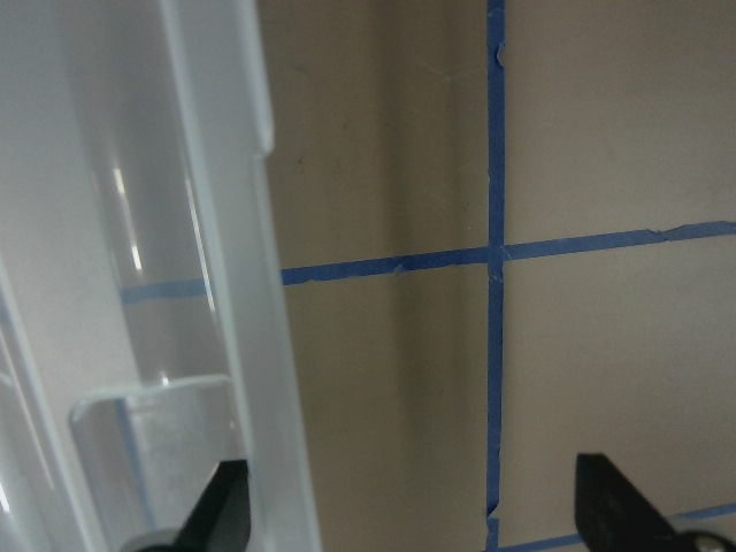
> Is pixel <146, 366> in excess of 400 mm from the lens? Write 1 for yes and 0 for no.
0
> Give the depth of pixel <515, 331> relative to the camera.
roughly 34.7 cm
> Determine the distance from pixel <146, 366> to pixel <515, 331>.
roughly 23.0 cm
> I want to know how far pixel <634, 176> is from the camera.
roughly 32.6 cm
